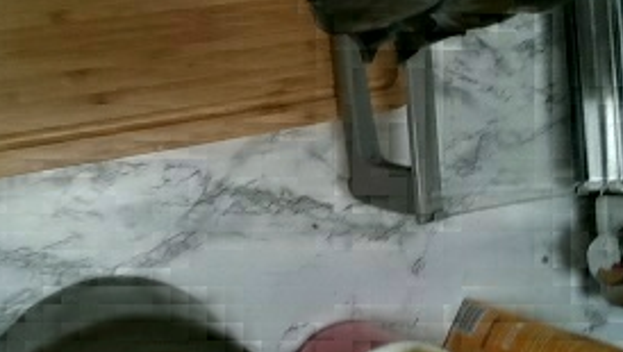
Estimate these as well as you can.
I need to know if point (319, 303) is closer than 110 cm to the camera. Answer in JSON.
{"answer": true}
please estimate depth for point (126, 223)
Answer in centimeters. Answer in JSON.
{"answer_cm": 43.4}
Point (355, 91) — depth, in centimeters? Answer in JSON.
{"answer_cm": 44.9}
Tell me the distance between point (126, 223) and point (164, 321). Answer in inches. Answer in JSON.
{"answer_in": 5.1}
